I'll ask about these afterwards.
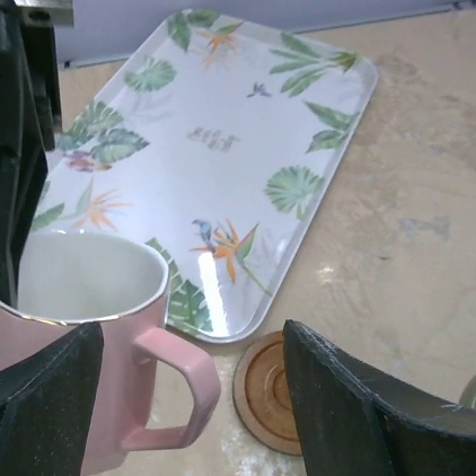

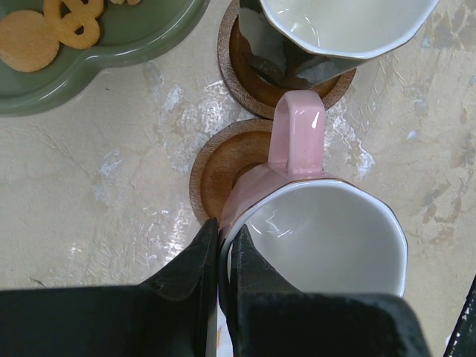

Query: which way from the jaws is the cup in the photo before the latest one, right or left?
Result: Left.
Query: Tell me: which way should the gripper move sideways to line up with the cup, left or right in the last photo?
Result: Right.
